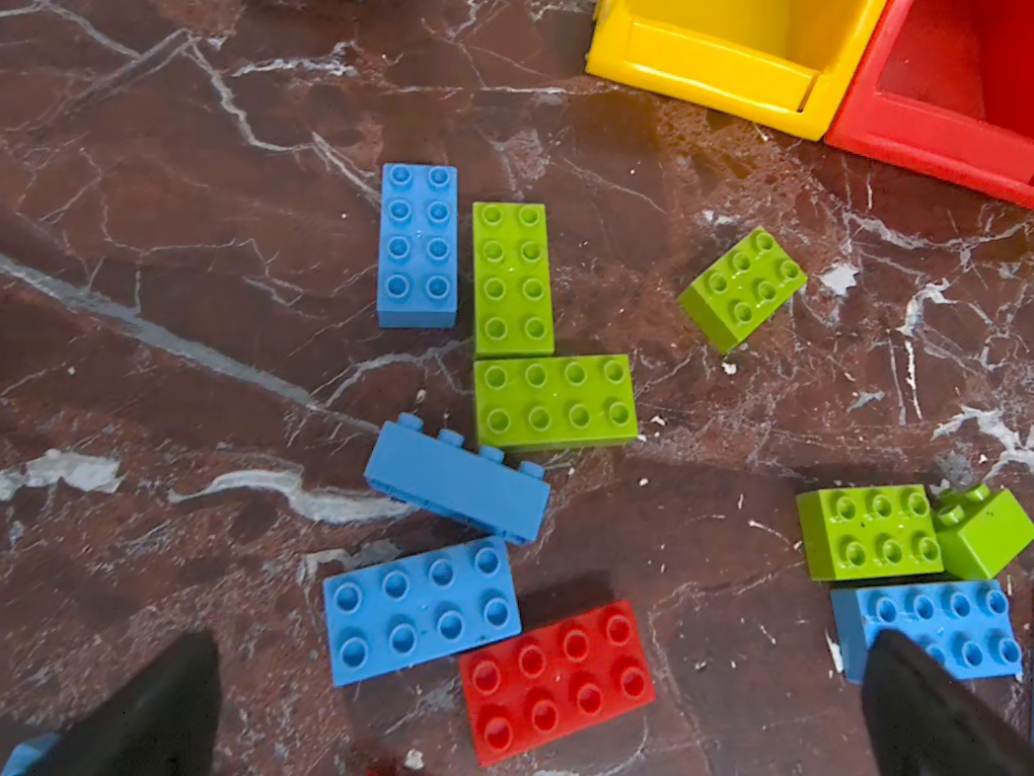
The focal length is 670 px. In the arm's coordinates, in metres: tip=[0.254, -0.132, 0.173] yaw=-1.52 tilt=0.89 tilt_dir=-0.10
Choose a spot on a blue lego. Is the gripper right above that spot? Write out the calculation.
Blue lego: at (420, 607)
Going straight down, the gripper lands at: (455, 639)
Gap right in the picture ≈ -0.012 m
Gap up in the picture ≈ 0.009 m
Picture right, in the arm's axes = (cos(yaw), sin(yaw)) = (cos(-1.52), sin(-1.52)) = (0.051, -0.999)
Picture up, in the arm's axes = (-sin(yaw), cos(yaw)) = (0.999, 0.051)
Move = gap right · picture right + gap up · picture up = -0.012 · (0.051, -0.999) + 0.009 · (0.999, 0.051) = (0.008, 0.012) m
Goal = tip + move = (0.254, -0.132) + (0.008, 0.012) = (0.262, -0.120) m
Length of the move = √(0.008² + 0.012²) = 0.014 m
Lined up (within 0.02 m)? 0.014 < 0.02, so yes
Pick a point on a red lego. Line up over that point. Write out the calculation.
Red lego: at (553, 674)
Going straight down, the gripper lands at: (455, 639)
Gap right in the picture ≈ 0.034 m
Gap up in the picture ≈ -0.012 m
Picture right, in the arm's axes = (cos(yaw), sin(yaw)) = (cos(-1.52), sin(-1.52)) = (0.051, -0.999)
Picture up, in the arm's axes = (-sin(yaw), cos(yaw)) = (0.999, 0.051)
Move = gap right · picture right + gap up · picture up = 0.034 · (0.051, -0.999) + (-0.012) · (0.999, 0.051) = (-0.010, -0.035) m
Goal = tip + move = (0.254, -0.132) + (-0.010, -0.035) = (0.244, -0.167) m
Length of the move = √((-0.010)² + (-0.035)²) = 0.036 m
Lined up before moving (within 0.02 m)? 0.036 ≥ 0.02, so no
